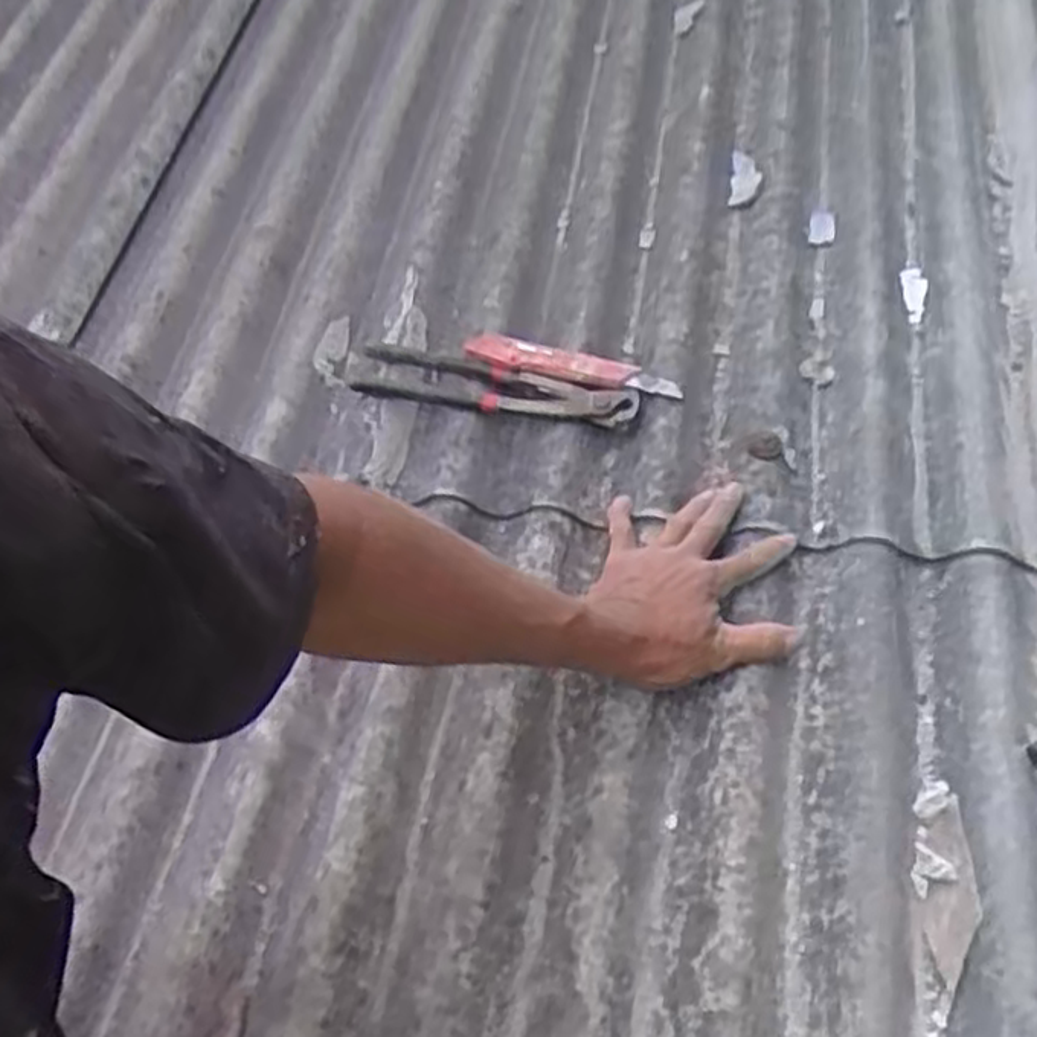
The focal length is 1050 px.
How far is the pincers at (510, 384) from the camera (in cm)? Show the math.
Endpoints: (349, 379), (631, 422)
Actual size ≈ 22.2 cm
Size in the image = √((631 − 349)² + (422 − 379)²) = 285 px
Depth = focal length × actual size / size in the image = 1050 × 22.2 / 285 = 81.8 cm
